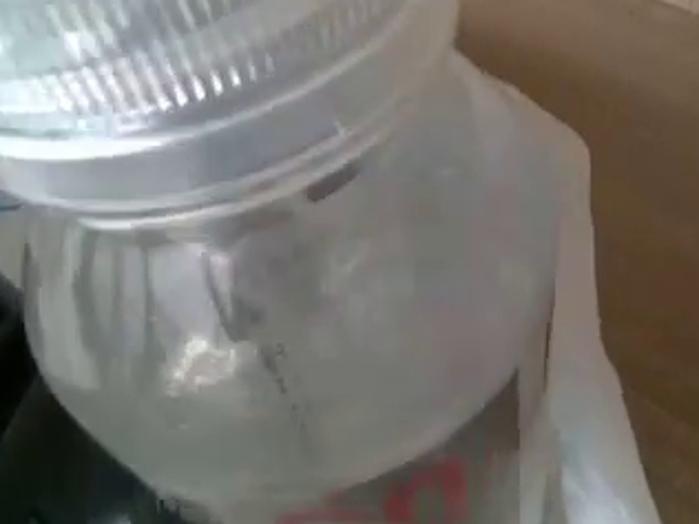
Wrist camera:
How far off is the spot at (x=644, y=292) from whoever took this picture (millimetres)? 229 millimetres
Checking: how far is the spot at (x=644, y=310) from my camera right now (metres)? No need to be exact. 0.23 metres
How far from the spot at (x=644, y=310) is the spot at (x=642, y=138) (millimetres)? 79 millimetres
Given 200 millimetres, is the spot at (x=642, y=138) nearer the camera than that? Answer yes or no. no
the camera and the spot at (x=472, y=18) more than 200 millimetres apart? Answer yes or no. yes
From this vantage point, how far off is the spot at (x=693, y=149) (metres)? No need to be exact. 0.26 metres
